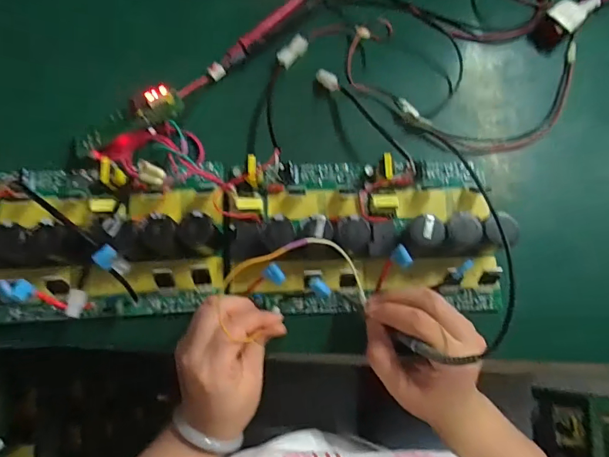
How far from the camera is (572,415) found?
80.5cm

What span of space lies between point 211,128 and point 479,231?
0.874 ft

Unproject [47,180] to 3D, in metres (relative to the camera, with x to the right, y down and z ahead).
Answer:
(-0.246, -0.047, 0.411)

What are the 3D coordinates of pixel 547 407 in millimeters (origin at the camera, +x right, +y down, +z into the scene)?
(453, 332, 842)

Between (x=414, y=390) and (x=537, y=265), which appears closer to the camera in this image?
(x=414, y=390)

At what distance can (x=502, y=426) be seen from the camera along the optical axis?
1.204 ft

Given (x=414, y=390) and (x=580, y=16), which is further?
(x=580, y=16)

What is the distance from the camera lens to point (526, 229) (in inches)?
23.24

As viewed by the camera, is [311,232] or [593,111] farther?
[593,111]

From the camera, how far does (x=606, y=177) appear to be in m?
0.482

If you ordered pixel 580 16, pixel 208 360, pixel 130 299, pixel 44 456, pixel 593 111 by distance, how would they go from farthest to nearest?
pixel 44 456
pixel 593 111
pixel 580 16
pixel 130 299
pixel 208 360

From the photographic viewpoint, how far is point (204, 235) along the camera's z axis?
0.357 meters

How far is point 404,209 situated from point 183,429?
0.269 meters

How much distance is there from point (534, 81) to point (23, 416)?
0.711m

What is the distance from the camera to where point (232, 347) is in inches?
13.18

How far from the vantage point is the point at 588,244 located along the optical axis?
1.667 feet

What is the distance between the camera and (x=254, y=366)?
362mm

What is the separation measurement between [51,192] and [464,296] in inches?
15.54

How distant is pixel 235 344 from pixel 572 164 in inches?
17.88

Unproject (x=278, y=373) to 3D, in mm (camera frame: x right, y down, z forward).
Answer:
(-33, 178, 551)

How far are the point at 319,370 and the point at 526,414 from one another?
0.265 m

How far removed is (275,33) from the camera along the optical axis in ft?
1.439

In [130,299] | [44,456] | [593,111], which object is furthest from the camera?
[44,456]
